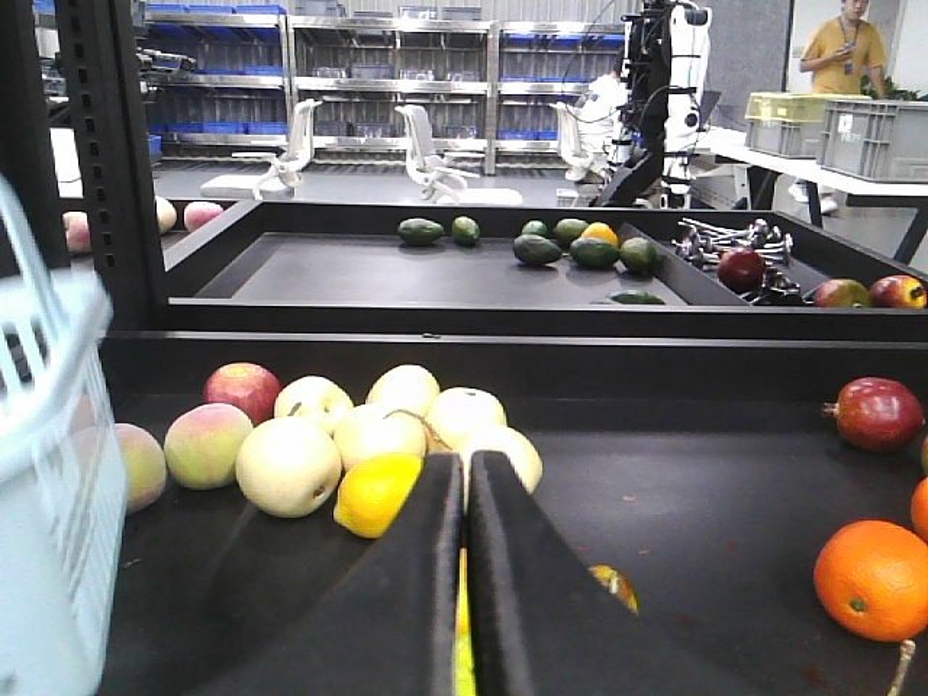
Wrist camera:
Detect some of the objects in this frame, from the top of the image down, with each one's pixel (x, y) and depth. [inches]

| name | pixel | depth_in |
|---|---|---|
| gray plastic crate | [879, 141] | 82.7 |
| orange fruit | [599, 229] | 56.1 |
| green avocado | [418, 231] | 58.8 |
| green avocado | [466, 231] | 59.5 |
| green avocado | [567, 231] | 58.7 |
| green avocado | [534, 250] | 53.8 |
| green avocado | [590, 253] | 53.9 |
| red apple | [741, 270] | 48.0 |
| red apple | [901, 290] | 41.5 |
| green avocado | [622, 296] | 42.2 |
| red apple | [251, 387] | 28.3 |
| red apple | [872, 413] | 28.0 |
| yellow lemon | [371, 493] | 22.0 |
| orange fruit | [920, 498] | 22.4 |
| orange fruit | [872, 577] | 18.5 |

